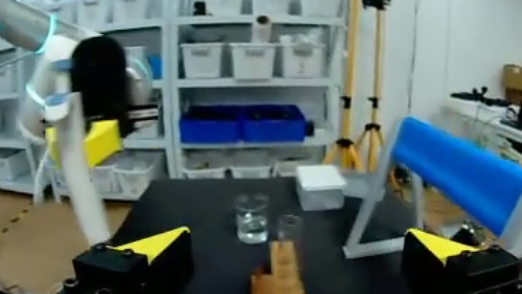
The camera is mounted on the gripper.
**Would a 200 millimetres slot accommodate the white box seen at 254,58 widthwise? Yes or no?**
no

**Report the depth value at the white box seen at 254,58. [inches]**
approximately 70.9 inches

